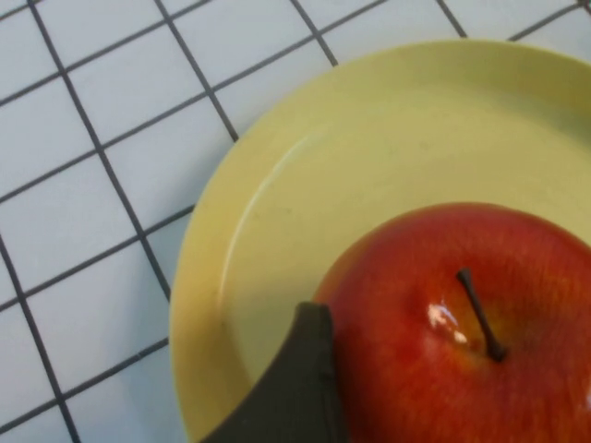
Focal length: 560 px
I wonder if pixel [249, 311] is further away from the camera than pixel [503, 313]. yes
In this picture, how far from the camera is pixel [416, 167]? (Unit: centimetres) Estimated at 20.5 centimetres.
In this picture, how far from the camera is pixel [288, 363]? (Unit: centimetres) I'd estimate 9.1 centimetres.
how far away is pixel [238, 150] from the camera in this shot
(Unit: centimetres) Around 20.2 centimetres.
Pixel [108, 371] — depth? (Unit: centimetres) About 19.8 centimetres.
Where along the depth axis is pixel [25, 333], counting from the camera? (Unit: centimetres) 20.5 centimetres from the camera.
